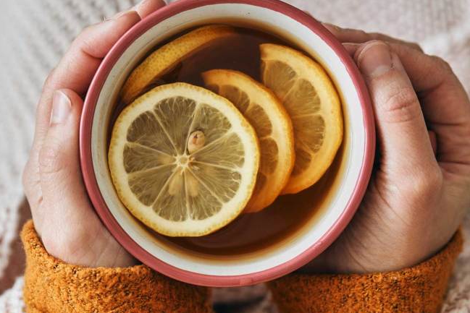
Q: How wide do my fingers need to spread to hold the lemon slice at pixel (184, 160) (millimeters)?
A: 58 millimeters
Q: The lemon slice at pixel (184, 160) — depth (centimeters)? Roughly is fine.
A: 39 centimeters
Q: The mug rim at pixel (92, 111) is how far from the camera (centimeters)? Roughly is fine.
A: 37 centimeters
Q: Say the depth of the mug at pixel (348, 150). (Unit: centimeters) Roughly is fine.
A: 39 centimeters
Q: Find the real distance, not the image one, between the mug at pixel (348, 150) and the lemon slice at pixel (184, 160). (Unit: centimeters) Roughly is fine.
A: 6 centimeters
